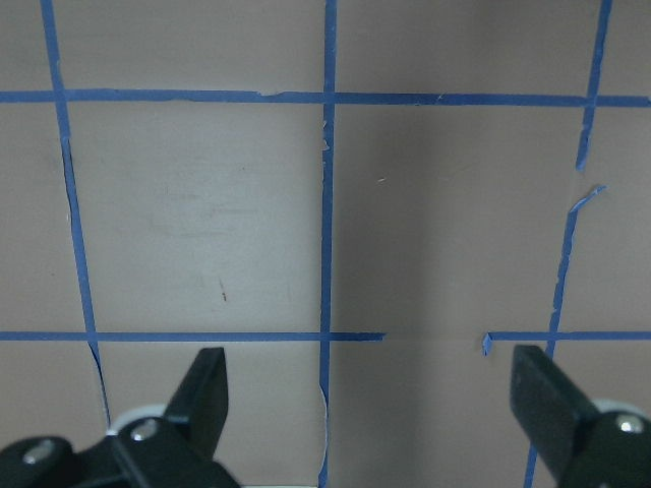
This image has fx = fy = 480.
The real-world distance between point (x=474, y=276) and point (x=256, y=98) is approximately 271 mm.
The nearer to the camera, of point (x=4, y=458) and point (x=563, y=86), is point (x=4, y=458).
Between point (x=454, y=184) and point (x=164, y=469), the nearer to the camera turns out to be point (x=164, y=469).
